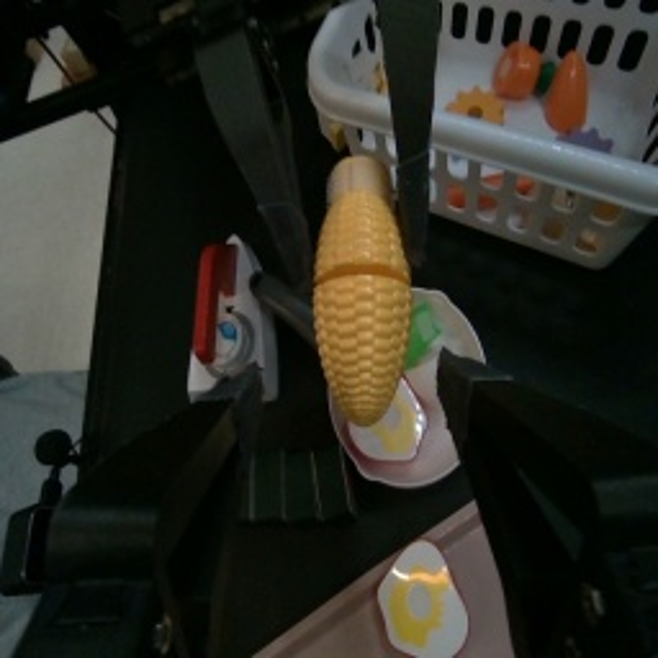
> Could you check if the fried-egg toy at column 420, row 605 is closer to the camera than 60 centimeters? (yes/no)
yes
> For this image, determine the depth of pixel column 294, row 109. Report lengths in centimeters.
approximately 47.6 centimeters
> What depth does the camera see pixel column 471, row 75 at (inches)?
approximately 16.5 inches
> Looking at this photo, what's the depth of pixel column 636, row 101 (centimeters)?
approximately 36.4 centimeters
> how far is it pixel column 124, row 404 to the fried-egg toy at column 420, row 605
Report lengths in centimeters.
approximately 29.3 centimeters
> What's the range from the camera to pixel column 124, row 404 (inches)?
approximately 15.0 inches
